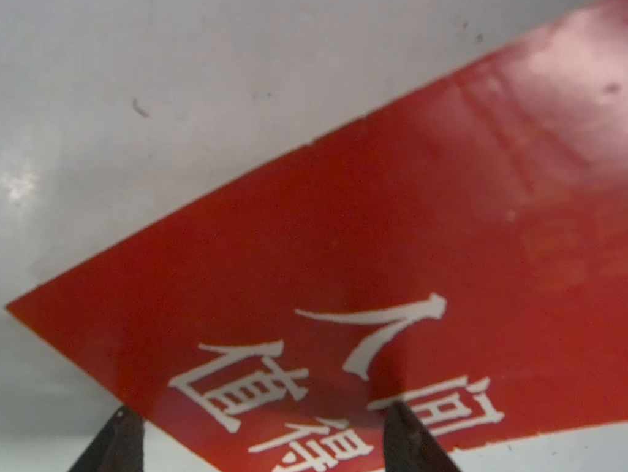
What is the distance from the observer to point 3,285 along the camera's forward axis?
71 mm

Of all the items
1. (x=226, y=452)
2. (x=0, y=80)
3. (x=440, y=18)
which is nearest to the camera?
(x=0, y=80)

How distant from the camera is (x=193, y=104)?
0.07 meters

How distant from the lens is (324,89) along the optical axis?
0.07 m

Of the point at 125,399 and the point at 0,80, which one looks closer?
the point at 0,80

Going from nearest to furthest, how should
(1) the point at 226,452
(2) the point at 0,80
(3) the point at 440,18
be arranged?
(2) the point at 0,80 → (3) the point at 440,18 → (1) the point at 226,452

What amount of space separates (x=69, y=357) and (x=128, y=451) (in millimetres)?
22

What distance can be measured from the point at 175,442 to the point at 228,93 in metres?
0.08

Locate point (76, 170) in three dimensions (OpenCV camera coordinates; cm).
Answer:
(-4.1, -1.1, 6.6)

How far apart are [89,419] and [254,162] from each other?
0.223ft

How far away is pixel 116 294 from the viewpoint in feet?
0.26

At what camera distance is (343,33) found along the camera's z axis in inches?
2.79

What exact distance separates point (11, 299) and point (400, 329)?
0.08m

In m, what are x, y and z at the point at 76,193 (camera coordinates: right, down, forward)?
(-0.043, -0.007, 0.068)

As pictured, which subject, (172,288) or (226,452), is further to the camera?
(226,452)

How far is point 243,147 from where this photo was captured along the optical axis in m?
0.07

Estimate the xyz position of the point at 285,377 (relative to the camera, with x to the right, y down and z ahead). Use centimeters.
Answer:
(-0.7, 2.9, 9.8)

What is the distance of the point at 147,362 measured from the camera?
87 millimetres

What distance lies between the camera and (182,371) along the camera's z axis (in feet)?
0.29

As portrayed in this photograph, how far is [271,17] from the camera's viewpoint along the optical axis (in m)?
0.07

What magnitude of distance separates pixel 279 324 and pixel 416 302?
0.100ft

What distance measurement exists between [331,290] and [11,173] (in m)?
0.06
